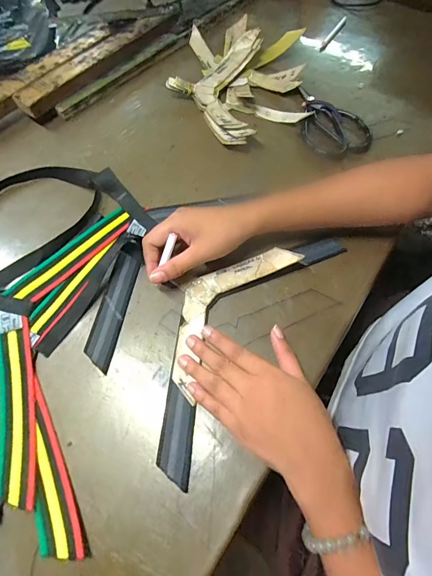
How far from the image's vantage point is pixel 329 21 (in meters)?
0.626

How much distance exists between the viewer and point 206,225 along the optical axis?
34.7cm

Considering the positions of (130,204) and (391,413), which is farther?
(130,204)

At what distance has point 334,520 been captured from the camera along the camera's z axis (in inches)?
10.50

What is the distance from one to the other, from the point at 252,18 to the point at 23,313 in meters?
0.633

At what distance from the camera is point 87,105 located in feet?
1.686

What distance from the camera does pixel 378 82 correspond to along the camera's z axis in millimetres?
545

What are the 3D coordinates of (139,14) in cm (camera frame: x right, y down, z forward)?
(-13.6, -48.4, 54.5)

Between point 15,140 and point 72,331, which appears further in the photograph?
point 15,140

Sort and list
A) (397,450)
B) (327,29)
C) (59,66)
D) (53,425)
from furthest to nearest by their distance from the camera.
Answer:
(327,29) → (59,66) → (53,425) → (397,450)

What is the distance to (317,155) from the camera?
463 millimetres

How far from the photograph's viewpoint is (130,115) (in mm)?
499

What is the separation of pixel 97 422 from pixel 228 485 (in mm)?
131

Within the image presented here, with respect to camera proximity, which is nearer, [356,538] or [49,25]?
[356,538]

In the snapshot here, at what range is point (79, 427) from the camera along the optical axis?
343 mm

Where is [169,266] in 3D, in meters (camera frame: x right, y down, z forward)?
(-0.047, -0.026, 0.355)

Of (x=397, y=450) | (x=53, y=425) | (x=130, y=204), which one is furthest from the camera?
(x=130, y=204)

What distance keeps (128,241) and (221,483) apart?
0.846ft

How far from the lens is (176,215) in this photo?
0.347m

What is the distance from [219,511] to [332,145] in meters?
0.455

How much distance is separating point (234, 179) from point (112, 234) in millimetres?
180

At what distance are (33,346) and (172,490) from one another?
0.193m

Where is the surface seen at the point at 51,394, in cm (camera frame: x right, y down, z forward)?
(-15.6, 9.7, 35.5)
